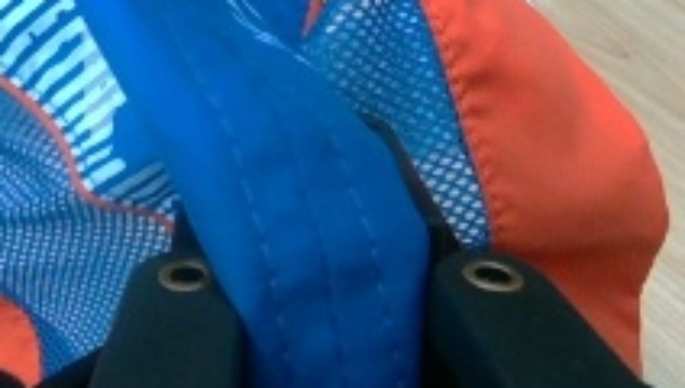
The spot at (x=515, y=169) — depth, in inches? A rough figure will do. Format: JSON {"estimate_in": 5}
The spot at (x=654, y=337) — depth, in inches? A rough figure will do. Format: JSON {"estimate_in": 12}
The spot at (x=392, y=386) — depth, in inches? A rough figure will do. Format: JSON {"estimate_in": 3}
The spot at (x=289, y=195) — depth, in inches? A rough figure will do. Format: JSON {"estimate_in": 3}
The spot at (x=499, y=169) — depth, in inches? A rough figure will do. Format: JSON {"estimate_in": 4}
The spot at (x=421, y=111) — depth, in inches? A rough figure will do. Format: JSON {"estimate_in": 5}
